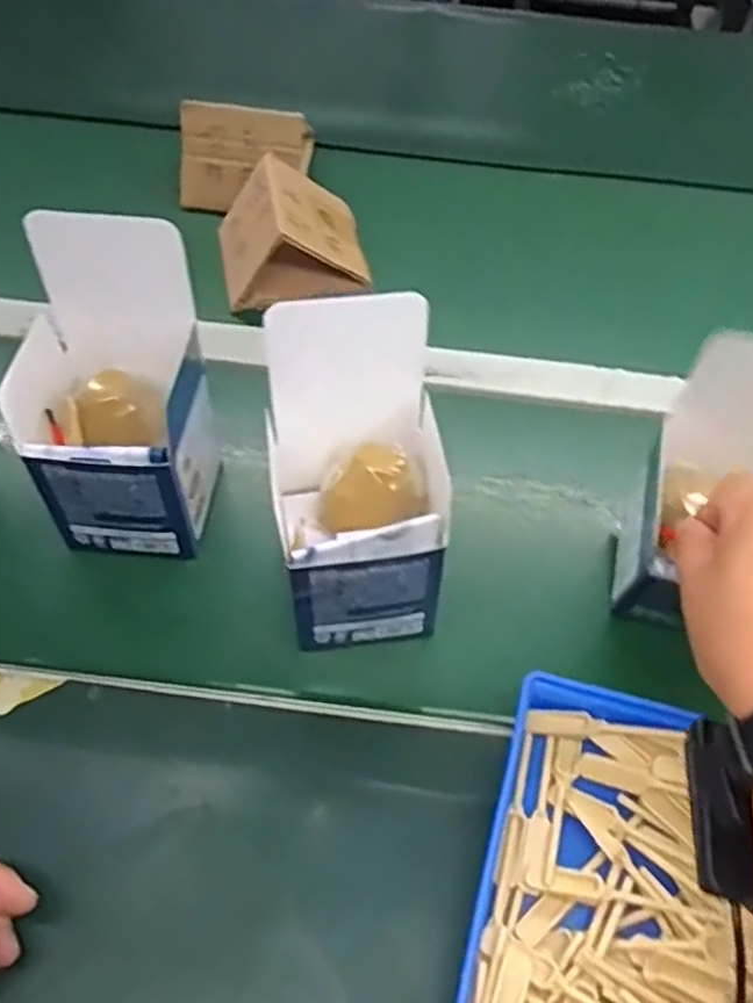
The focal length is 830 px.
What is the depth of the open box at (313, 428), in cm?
43.9
